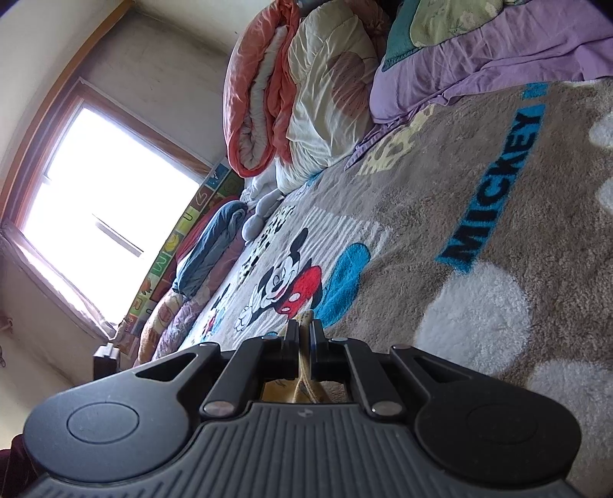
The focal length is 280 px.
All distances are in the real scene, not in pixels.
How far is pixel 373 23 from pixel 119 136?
188.9 centimetres

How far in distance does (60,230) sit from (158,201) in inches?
35.43

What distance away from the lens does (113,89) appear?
1.44m

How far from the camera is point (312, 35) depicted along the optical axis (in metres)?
0.53

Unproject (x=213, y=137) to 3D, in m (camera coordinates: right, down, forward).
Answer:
(-0.584, -0.786, 1.695)

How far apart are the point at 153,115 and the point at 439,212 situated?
1.99 meters

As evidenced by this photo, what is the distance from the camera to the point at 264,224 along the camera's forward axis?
3.698 ft

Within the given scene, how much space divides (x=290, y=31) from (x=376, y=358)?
0.85 metres

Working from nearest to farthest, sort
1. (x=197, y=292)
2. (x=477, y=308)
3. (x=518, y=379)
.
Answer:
(x=518, y=379) → (x=477, y=308) → (x=197, y=292)

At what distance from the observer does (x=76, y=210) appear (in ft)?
5.36

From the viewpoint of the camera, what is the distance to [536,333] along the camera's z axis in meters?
0.09

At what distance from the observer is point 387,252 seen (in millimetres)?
238

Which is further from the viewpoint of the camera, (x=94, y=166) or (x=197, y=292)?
(x=94, y=166)

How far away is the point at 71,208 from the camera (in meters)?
1.62

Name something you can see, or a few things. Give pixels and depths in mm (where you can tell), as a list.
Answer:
- window (104, 207)
- purple sheet (498, 58): 200 mm
- grey soft toy (264, 211): 1116 mm

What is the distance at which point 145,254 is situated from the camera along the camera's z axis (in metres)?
1.82

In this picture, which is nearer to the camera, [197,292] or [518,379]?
[518,379]

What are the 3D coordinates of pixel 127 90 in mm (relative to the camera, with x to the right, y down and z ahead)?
(-1233, -1176, 1472)
